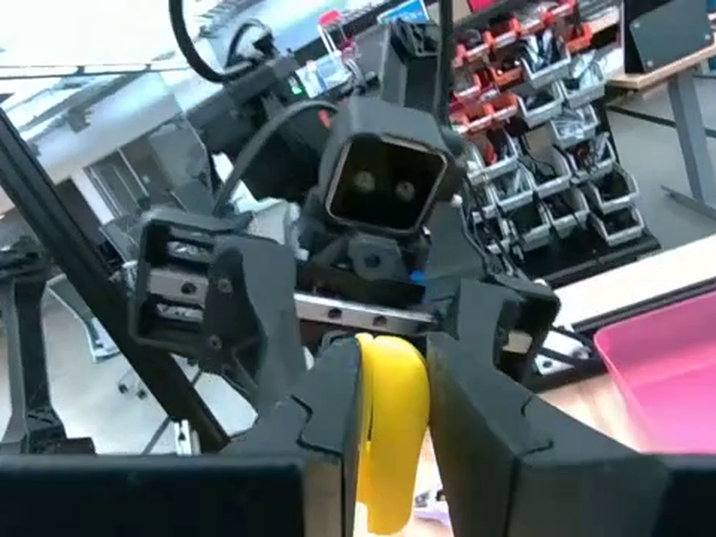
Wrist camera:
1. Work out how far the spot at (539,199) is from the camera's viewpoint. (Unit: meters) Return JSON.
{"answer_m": 2.028}
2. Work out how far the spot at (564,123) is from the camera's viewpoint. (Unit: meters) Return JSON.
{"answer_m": 1.902}
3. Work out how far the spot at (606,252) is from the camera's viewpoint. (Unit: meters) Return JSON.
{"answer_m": 2.067}
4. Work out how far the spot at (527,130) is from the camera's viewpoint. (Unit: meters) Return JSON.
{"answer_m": 1.983}
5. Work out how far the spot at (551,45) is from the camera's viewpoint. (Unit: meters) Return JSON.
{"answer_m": 1.814}
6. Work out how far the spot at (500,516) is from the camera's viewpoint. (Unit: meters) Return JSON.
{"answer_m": 0.063}
